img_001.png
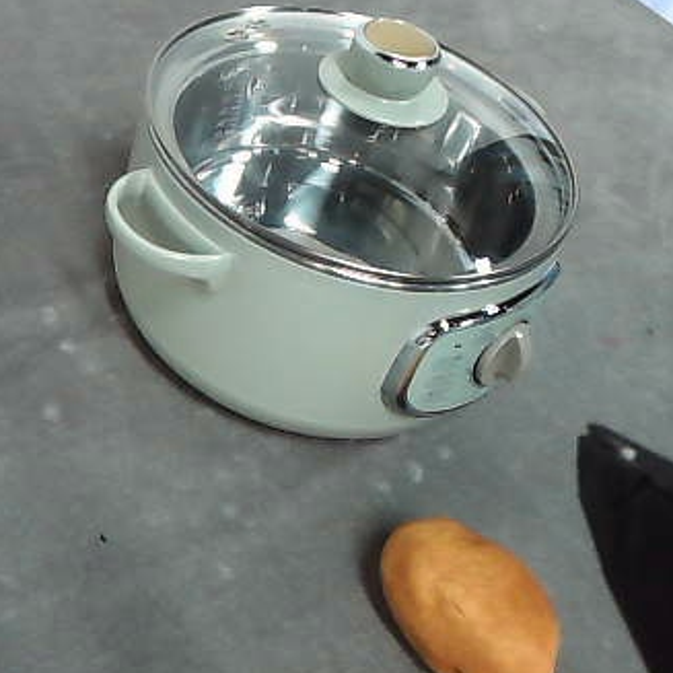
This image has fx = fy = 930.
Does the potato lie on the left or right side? Right.
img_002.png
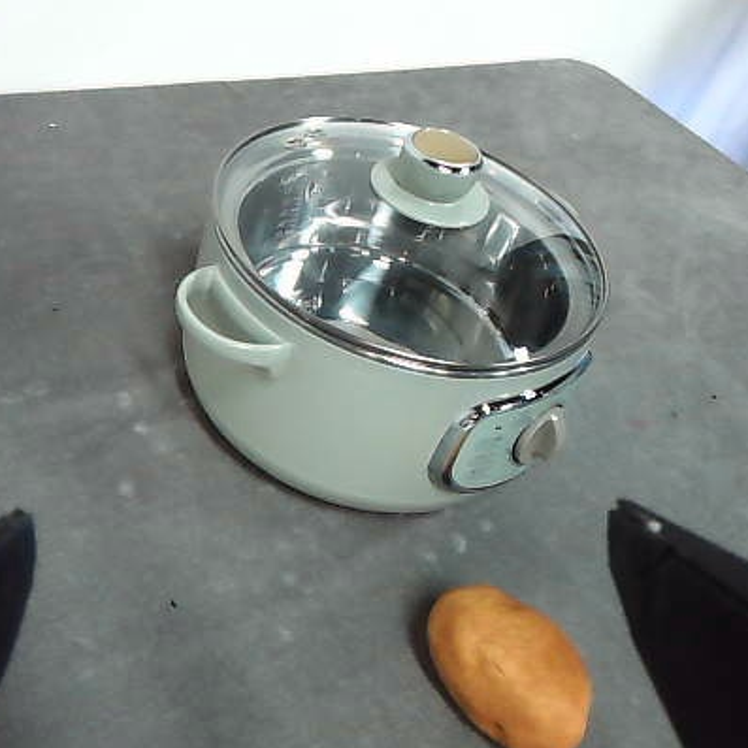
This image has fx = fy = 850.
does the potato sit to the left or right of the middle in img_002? Right.
